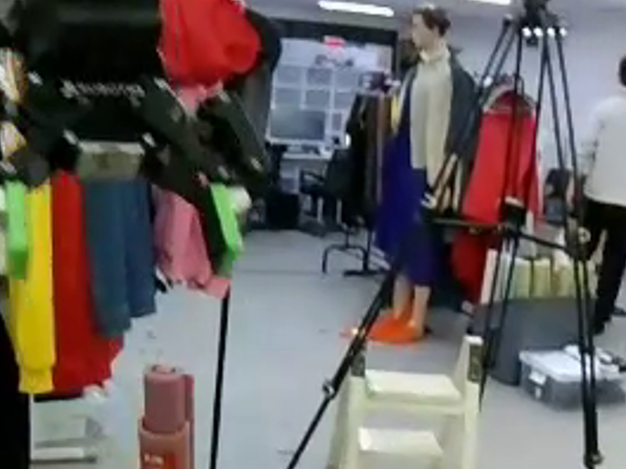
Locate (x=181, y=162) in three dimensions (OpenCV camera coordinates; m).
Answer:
(-0.062, -0.035, 0.408)

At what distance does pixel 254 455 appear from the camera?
3.094 m

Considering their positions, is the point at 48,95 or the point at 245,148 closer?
the point at 48,95

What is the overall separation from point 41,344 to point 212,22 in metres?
0.784

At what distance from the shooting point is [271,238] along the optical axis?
21.764 ft

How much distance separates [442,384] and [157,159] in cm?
247.1

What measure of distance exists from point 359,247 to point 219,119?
20.059 feet

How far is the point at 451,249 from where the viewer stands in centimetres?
448.9

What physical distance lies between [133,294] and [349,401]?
1142mm

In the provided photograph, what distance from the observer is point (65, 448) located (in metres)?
2.867

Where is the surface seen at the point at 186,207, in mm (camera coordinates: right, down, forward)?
(-281, -62, 1915)

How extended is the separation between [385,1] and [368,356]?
9.620 ft

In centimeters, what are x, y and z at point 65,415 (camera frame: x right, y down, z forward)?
(-91.3, 67.2, 305.6)

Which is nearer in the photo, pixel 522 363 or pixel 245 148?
pixel 245 148

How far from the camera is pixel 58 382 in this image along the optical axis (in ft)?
5.624

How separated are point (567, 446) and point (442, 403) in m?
1.138

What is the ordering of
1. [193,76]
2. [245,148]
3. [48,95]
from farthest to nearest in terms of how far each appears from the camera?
[193,76]
[245,148]
[48,95]

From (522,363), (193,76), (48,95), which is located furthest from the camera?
(522,363)

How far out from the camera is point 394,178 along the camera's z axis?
4440mm

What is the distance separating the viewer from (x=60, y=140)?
1.255 feet

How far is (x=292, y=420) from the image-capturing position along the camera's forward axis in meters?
3.473

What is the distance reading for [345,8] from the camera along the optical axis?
6.083m
